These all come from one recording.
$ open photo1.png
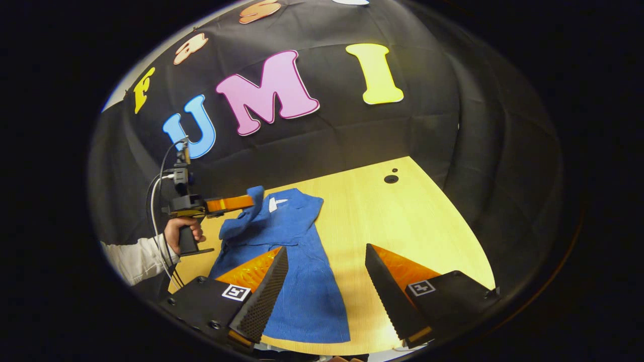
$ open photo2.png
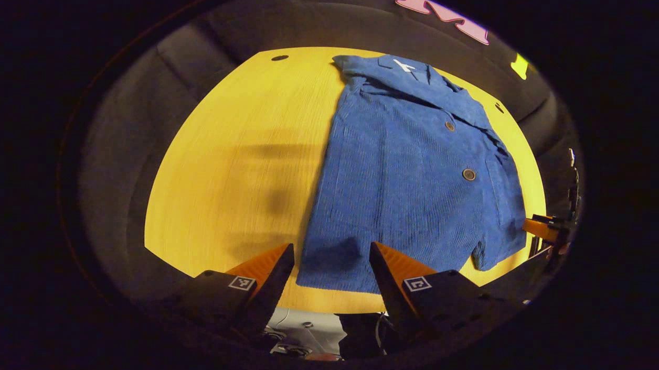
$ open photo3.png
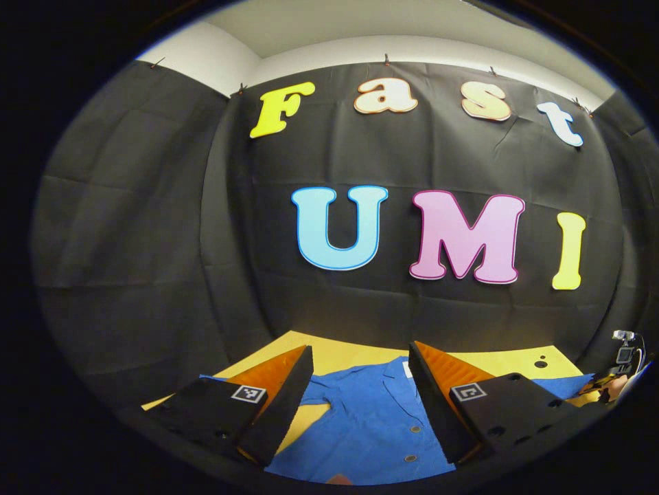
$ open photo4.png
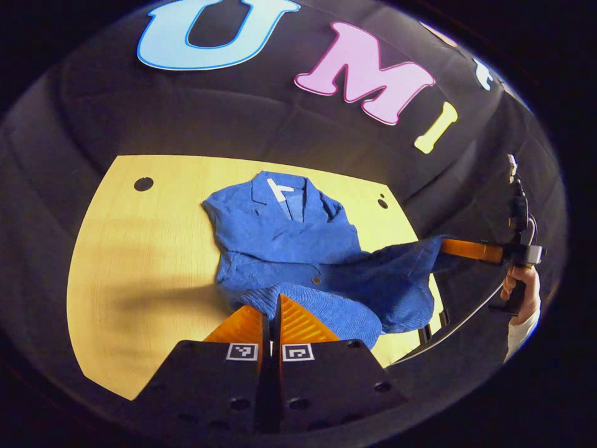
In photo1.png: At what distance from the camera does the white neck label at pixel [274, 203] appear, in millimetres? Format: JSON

{"result_mm": 659}

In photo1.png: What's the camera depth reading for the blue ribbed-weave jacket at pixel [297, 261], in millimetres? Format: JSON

{"result_mm": 377}

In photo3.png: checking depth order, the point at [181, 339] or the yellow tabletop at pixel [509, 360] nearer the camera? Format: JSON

{"result": "yellow tabletop at pixel [509, 360]"}

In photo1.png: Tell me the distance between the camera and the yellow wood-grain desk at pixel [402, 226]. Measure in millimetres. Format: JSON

{"result_mm": 372}

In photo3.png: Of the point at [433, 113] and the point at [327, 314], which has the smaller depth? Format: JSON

{"result": "point at [433, 113]"}

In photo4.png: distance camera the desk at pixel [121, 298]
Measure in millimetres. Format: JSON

{"result_mm": 239}

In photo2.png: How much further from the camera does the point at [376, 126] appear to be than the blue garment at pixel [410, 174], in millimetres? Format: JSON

{"result_mm": 34}

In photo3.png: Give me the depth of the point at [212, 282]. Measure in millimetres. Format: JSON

{"result_mm": 866}

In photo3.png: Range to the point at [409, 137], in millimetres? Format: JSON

{"result_mm": 597}

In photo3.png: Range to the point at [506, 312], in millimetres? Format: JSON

{"result_mm": 515}

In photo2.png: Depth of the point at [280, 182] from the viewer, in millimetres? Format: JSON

{"result_mm": 203}

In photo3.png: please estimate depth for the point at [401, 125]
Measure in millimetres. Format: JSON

{"result_mm": 600}

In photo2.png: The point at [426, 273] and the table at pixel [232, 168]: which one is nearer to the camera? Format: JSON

{"result": "point at [426, 273]"}

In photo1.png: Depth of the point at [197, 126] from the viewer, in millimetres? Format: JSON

{"result_mm": 518}

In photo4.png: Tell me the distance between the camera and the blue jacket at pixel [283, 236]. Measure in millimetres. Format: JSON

{"result_mm": 453}

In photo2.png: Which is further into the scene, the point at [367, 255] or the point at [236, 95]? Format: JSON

{"result": "point at [236, 95]"}

